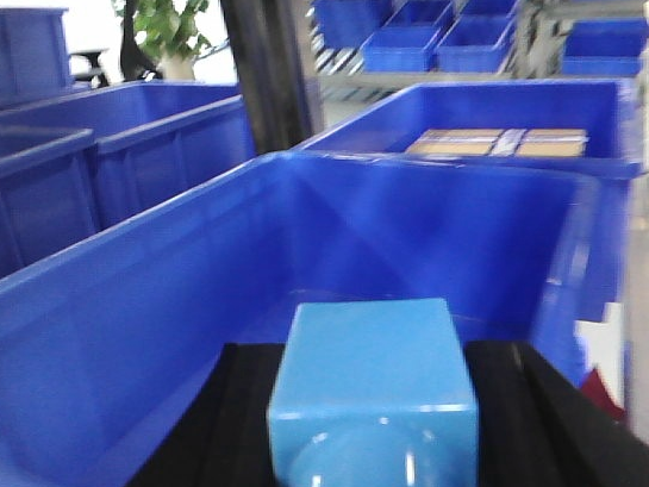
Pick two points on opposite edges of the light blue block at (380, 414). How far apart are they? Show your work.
Actual size ≈ 3.0 cm
Endpoints: (268, 414), (478, 414)
Size in pixels = 478 - 268 = 210 px
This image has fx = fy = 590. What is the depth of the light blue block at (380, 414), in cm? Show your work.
Depth = focal length · actual size / size in pixels = 590 · 3.0 / 210 = 8.4 cm
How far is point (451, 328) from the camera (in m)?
0.10
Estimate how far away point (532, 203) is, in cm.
51.5
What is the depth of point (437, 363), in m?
0.09
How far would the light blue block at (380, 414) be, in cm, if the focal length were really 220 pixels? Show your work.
Depth = focal length · actual size / size in pixels = 220 · 3.0 / 210 = 3.1 cm
